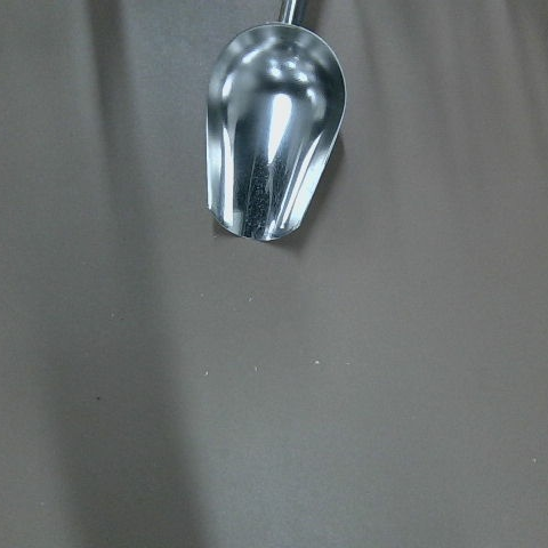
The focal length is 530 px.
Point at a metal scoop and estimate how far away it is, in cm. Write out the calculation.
Location: (277, 85)
Edges: (207, 115), (339, 124)
Apparent span = sqrt((339 - 207)**2 + (124 - 115)**2) = 132 px
True span ~ 9.3 cm
Depth = focal length * true span / apparent span = 530 * 9.3 / 132 = 37.3 cm
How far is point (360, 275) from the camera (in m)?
0.399
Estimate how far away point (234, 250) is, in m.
0.395
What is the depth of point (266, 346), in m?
0.392
